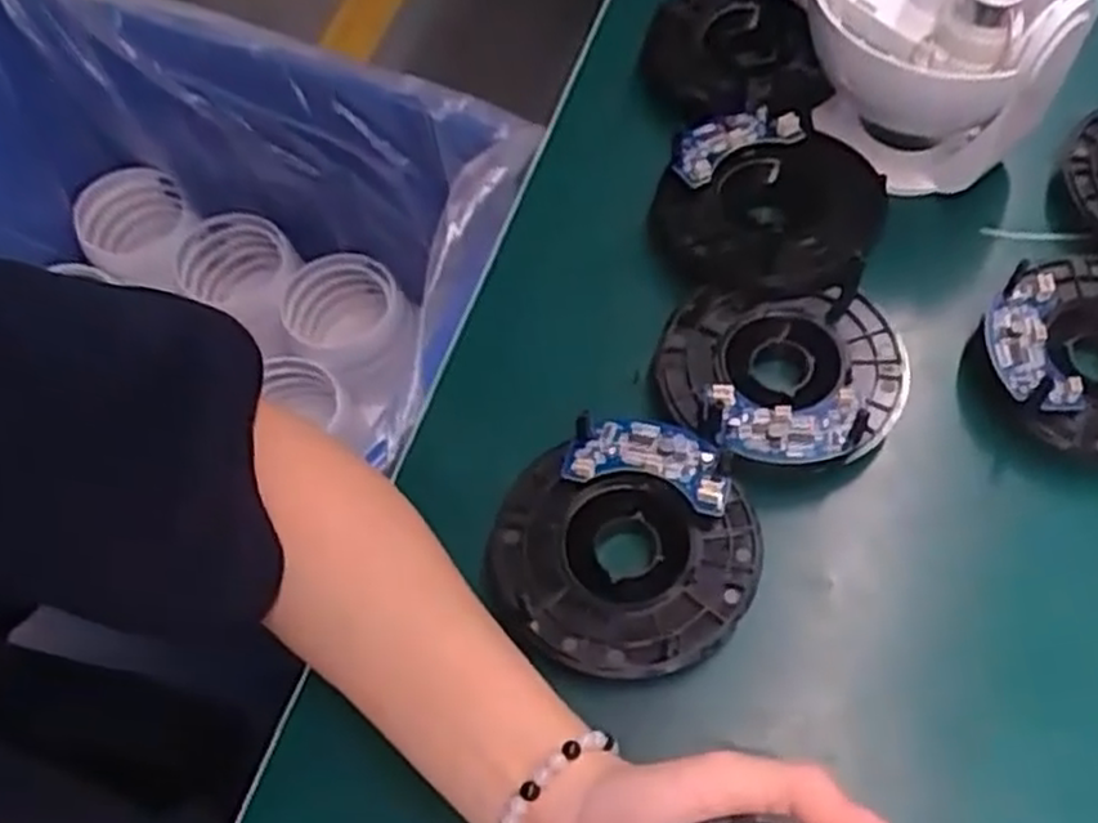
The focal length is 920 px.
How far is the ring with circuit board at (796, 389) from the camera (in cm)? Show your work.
Edge pixels: (651, 378), (910, 378)
Real size: about 11.2 cm
Size in the image = 910 - 651 = 259 px
Depth = focal length * real size / size in the image = 920 * 11.2 / 259 = 39.8 cm
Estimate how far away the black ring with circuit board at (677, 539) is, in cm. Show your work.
Edge pixels: (484, 551), (763, 551)
Real size: about 11.0 cm
Size in the image = 763 - 484 = 279 px
Depth = focal length * real size / size in the image = 920 * 11.0 / 279 = 36.3 cm
